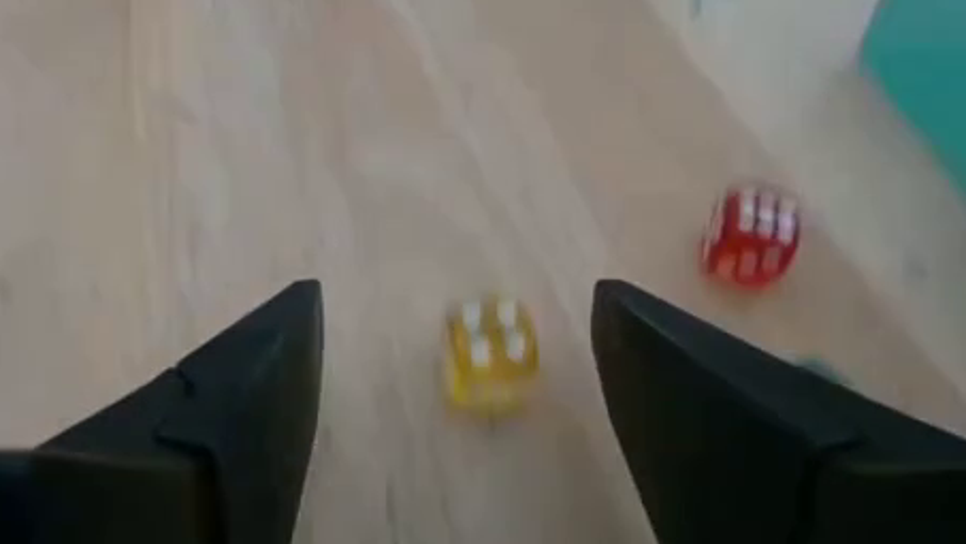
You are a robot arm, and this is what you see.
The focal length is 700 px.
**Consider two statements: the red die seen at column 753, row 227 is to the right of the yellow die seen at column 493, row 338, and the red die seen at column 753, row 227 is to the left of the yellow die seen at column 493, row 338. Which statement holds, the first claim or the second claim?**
The first claim

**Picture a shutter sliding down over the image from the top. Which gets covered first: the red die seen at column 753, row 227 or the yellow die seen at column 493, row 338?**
The red die

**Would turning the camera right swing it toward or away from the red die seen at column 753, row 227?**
Toward

